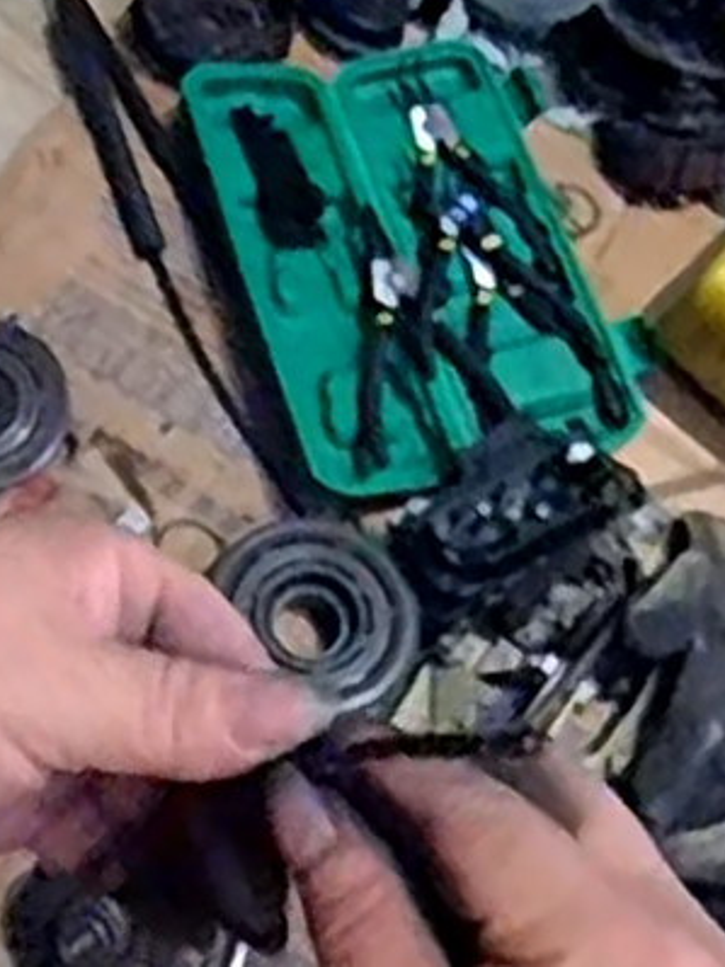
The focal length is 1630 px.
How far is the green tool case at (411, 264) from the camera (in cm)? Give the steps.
Endpoints: (287, 65), (429, 490)
True span ≈ 27.0 cm
Span in the image = √((429 - 287)² + (490 - 65)²) = 448 px
Depth = focal length × true span / span in the image = 1630 × 27.0 / 448 = 98.2 cm
